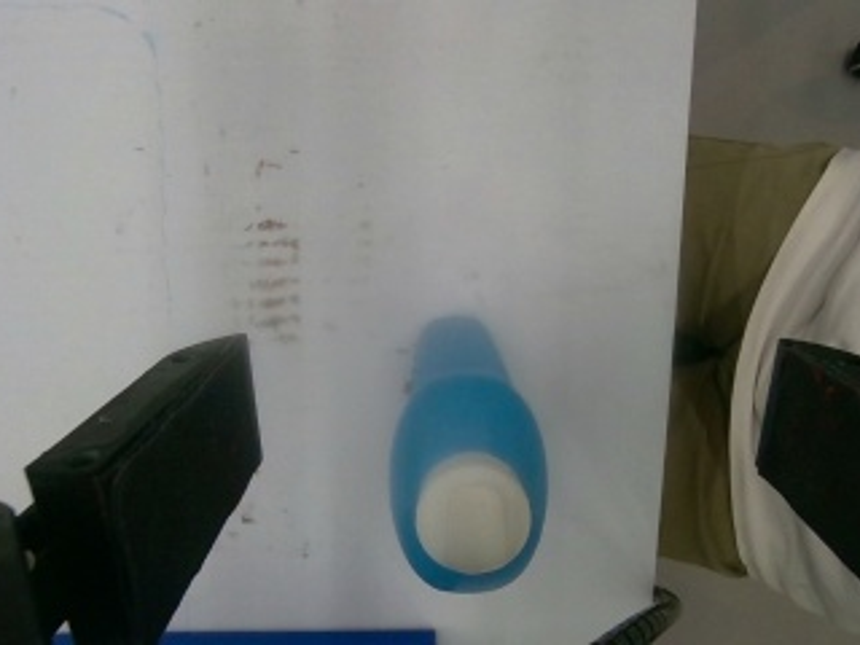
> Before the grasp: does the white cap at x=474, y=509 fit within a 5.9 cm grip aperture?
Yes.
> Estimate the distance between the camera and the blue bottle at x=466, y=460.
~16 cm.
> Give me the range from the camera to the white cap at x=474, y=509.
~16 cm.
